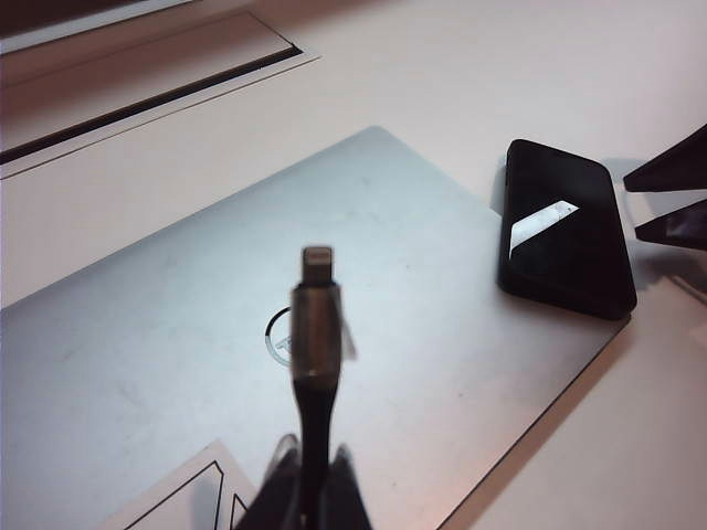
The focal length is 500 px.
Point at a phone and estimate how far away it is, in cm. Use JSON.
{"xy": [563, 228], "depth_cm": 33.4}
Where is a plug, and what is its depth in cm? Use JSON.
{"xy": [317, 266], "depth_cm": 9.3}
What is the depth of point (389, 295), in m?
0.296
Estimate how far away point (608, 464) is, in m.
0.265
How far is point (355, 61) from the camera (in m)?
0.485
